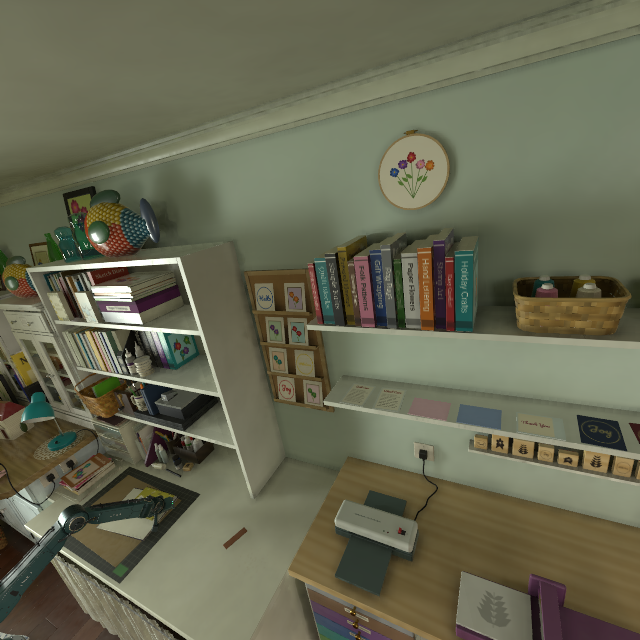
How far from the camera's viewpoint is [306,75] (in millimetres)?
921

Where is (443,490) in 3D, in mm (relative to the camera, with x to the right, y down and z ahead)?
(524, 724, 1437)

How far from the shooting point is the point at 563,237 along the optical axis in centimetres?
95.7

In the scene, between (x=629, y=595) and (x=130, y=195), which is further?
(x=130, y=195)

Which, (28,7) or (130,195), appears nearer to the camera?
(28,7)

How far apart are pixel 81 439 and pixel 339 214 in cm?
212.6

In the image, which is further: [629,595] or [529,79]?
[629,595]

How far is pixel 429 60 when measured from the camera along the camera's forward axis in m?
0.900

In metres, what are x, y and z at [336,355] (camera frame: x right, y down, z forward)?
(0.072, 0.156, 1.486)

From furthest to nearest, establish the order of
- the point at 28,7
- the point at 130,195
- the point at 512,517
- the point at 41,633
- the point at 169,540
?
1. the point at 41,633
2. the point at 130,195
3. the point at 169,540
4. the point at 512,517
5. the point at 28,7

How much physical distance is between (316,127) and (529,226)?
29.24 inches

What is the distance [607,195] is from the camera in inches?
34.64

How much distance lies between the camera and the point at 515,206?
3.210 ft

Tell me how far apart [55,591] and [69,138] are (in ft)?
8.955

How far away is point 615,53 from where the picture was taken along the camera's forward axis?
2.551 ft

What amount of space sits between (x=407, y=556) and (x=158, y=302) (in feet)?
4.896

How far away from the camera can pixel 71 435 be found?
6.981 feet

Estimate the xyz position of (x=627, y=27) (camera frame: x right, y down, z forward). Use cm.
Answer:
(67.6, -64.3, 74.4)

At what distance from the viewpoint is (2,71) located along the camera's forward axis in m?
0.621

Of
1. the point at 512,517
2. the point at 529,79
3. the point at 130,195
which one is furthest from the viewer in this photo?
the point at 130,195

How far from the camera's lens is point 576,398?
1.110 metres

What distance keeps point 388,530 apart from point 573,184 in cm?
125.0

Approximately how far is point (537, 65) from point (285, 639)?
2.114 metres
